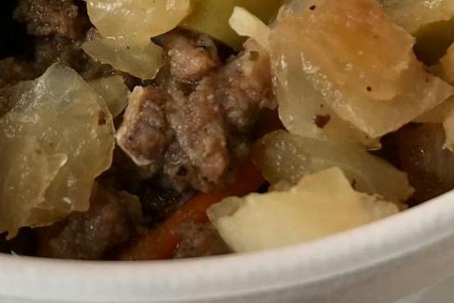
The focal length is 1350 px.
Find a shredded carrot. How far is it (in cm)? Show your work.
Location: (190, 214)
Endpoints: (121, 260), (259, 170)
Size in the image = √((259 - 121)² + (260 - 170)²) = 165 px
Real size ≈ 1.6 cm
Distance = focal length · real size / size in the image = 1350 · 1.6 / 165 = 13.1 cm
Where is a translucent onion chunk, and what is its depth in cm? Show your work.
Location: (297, 213)
Endpoints: (212, 225), (396, 204)
Size in the image = √((396 - 212)² + (225 - 204)²) = 185 px
Real size ≈ 1.6 cm
Distance = focal length · real size / size in the image = 1350 · 1.6 / 185 = 11.7 cm
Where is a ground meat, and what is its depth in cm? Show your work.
Location: (196, 113)
Endpoints: (148, 169), (255, 50)
Size in the image = √((255 - 148)² + (169 - 50)²) = 160 px
Real size ≈ 1.5 cm
Distance = focal length · real size / size in the image = 1350 · 1.5 / 160 = 12.7 cm
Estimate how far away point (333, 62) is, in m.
0.12
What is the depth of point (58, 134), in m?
0.13
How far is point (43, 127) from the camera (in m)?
0.13
